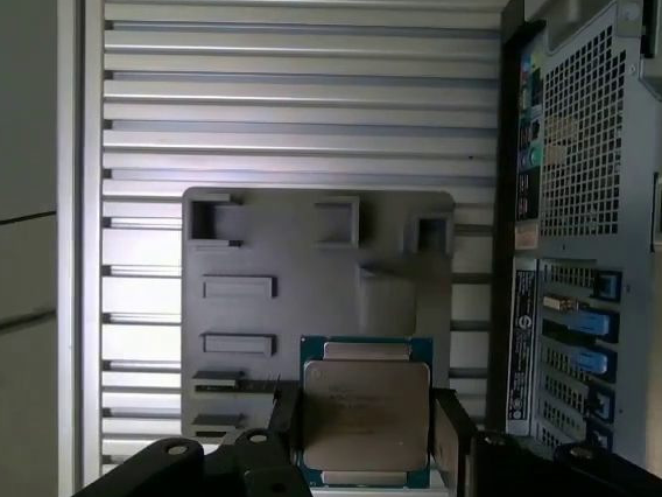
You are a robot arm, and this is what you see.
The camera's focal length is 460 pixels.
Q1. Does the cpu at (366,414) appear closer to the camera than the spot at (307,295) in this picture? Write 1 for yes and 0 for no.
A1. 1

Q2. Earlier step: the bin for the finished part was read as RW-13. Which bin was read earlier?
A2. The bin was read as RW-13.

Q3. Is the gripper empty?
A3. No, the gripper is holding something between its fingers.

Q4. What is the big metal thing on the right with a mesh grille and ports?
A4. It is the back of a computer case.

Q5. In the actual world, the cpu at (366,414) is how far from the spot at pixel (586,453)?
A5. 0.069 metres

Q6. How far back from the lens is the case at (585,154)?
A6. 0.267 metres

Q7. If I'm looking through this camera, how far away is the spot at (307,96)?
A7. 0.377 metres

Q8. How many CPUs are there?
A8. Just one.

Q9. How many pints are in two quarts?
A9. Four pints.

